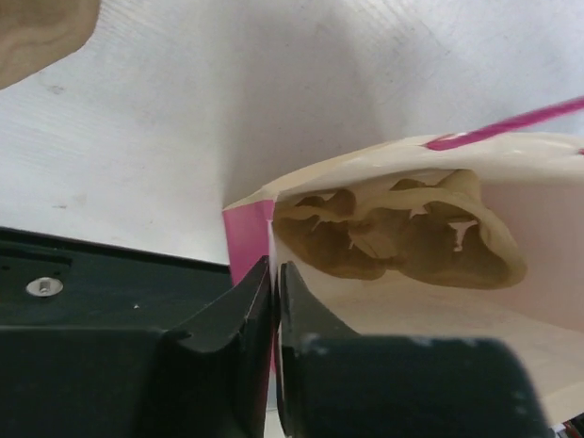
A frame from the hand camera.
depth to pixel [167, 299] - 44.8 centimetres
point-to-point distance pixel [309, 110]–pixel [80, 393] - 30.7 centimetres
camera-to-pixel [309, 110] distance - 31.6 centimetres
